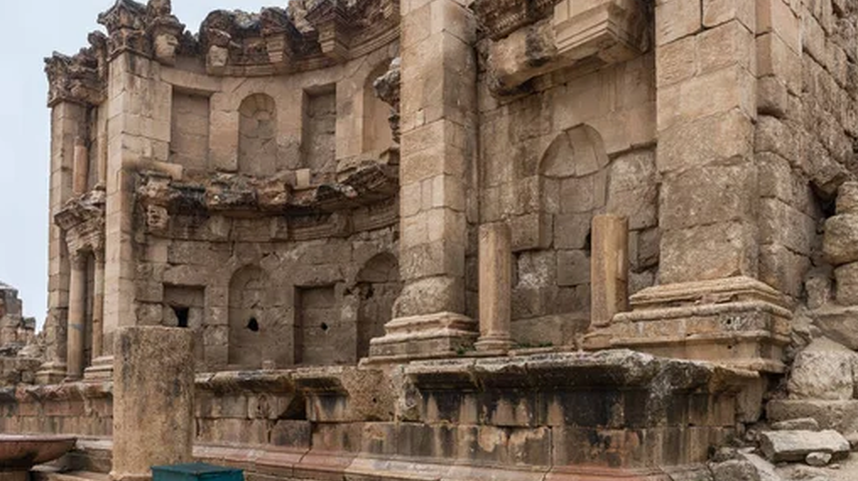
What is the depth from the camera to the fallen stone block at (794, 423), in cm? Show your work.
Opposite edges: (770, 425), (819, 425)
Actual size parallel to the image plane ≈ 37.9 cm
Size in the image = 819 − 770 = 49 px
Focal length ≈ 890 px
Depth = focal length × actual size ÷ size in the image = 890 × 37.9 ÷ 49 = 688.4 cm
